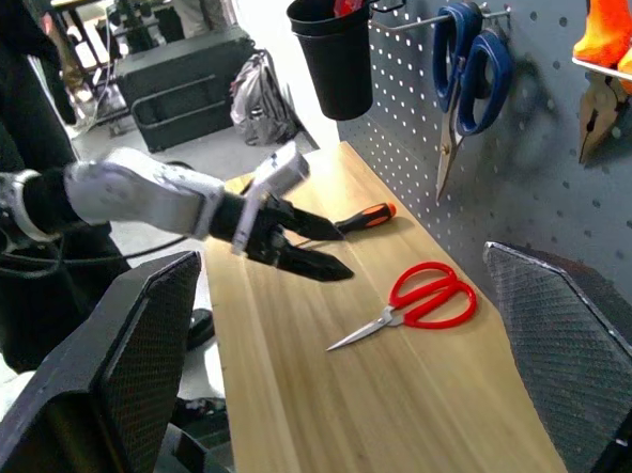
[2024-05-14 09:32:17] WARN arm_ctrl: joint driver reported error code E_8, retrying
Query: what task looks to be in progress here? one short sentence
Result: A robot arm seems to be reaching down to pick up a tool from the wooden tabletop.
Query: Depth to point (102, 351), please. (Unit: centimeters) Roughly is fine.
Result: 6
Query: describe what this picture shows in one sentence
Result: A robot arm with a black gripper reaches over a wooden worktop holding red-handled scissors and a screwdriver, next to a grey pegboard with more tools hanging on it.
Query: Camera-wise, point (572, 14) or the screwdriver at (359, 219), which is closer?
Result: point (572, 14)
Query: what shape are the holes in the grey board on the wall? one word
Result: Round
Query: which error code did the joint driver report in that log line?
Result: The joint driver reported error code E_8.
